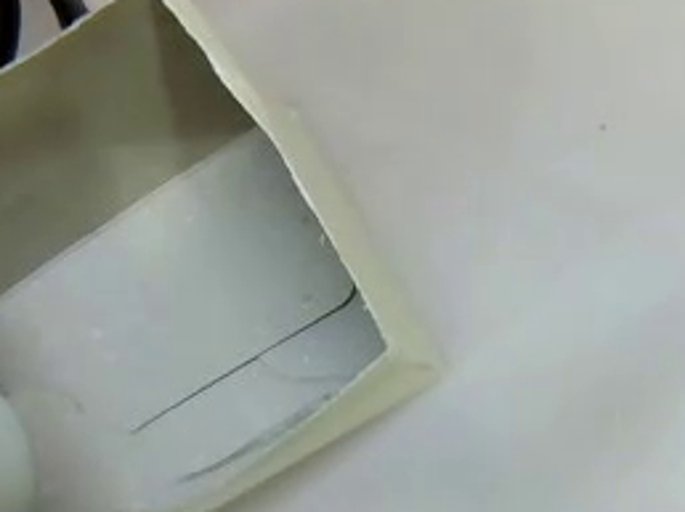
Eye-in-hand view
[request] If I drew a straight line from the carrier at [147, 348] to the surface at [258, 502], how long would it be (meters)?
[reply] 0.053
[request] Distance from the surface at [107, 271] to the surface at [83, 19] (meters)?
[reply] 0.103
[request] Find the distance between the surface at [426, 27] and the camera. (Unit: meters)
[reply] 0.263
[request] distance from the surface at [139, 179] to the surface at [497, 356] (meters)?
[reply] 0.107
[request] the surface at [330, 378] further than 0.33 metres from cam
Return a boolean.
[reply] false
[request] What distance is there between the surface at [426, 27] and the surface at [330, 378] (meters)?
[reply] 0.100
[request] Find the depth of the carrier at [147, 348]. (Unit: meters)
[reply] 0.261
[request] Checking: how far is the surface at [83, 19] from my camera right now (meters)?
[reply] 0.180
